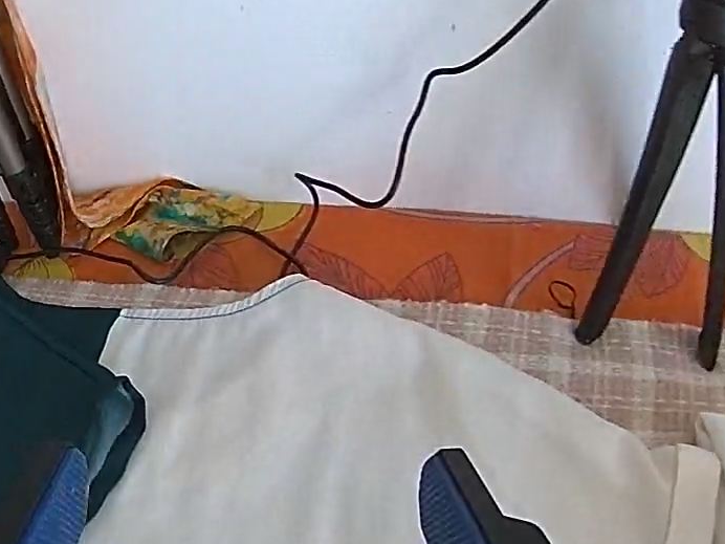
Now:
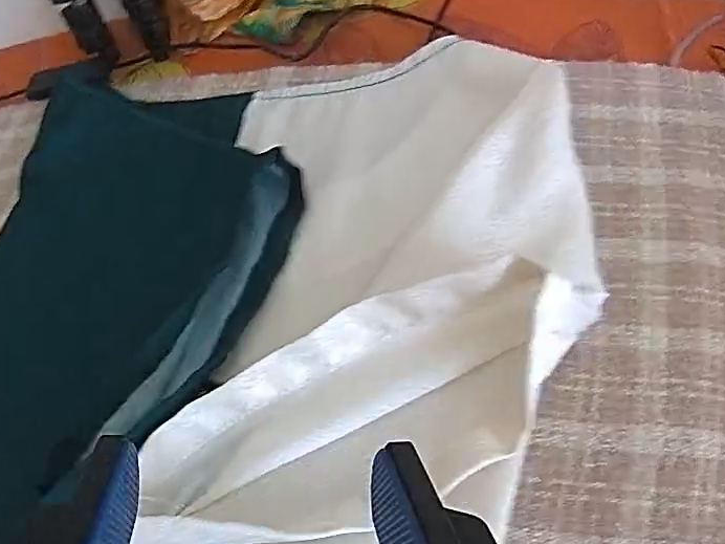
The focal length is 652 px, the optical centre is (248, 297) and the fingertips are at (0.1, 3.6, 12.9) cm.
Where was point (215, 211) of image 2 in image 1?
[74, 418]
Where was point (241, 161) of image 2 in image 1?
[100, 379]
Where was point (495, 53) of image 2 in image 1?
[333, 295]
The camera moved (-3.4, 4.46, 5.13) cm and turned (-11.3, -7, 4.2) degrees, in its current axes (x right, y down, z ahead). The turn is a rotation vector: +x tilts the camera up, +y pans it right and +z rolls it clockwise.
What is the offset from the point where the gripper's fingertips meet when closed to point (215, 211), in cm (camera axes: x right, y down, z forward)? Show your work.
In image 1: (74, 418)
Lens distortion: too large to triangulate
Depth: about 29.1 cm
Right of the camera = (x - centre x) * depth / focal length = (215 - 248) * 29.1 / 652 = -1.5 cm
Down from the camera = (y - centre y) * depth / focal length = (211 - 297) * 29.1 / 652 = -3.8 cm
From the fingertips = (right, down, depth) - fingertips = (-1.5, -3.8, 29.1) - (0.1, 3.6, 12.9) = (-1.6, -7.4, 16.2) cm
Between the fingers? no
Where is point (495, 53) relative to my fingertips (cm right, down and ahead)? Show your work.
In image 1: (333, 295)
Lens distortion: too large to triangulate
Depth: about 28.2 cm
Right of the camera: about 11.9 cm
Down from the camera: about -11.7 cm
From the fingertips = (right, down, depth) - fingertips = (11.9, -11.7, 28.2) - (0.1, 3.6, 12.9) = (11.8, -15.3, 15.3) cm
Between the fingers? no
